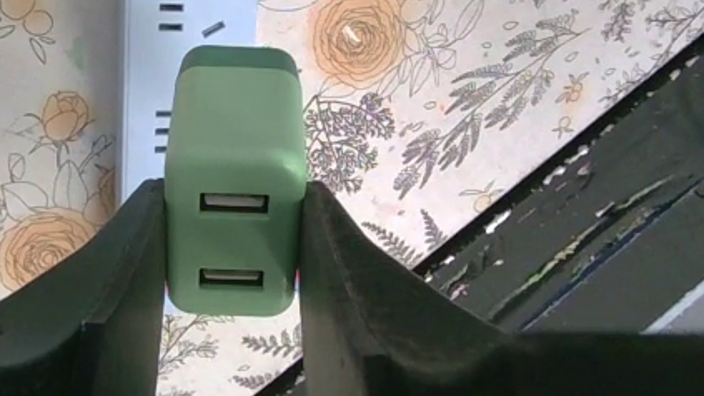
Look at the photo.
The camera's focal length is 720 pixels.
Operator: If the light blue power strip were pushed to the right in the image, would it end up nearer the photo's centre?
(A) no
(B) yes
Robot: (B) yes
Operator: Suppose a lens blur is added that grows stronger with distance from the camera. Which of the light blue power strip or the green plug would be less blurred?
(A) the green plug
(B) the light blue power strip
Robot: (A) the green plug
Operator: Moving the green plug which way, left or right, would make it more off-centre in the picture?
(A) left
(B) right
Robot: (A) left
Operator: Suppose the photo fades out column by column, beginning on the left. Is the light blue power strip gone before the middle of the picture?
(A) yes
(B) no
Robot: (A) yes
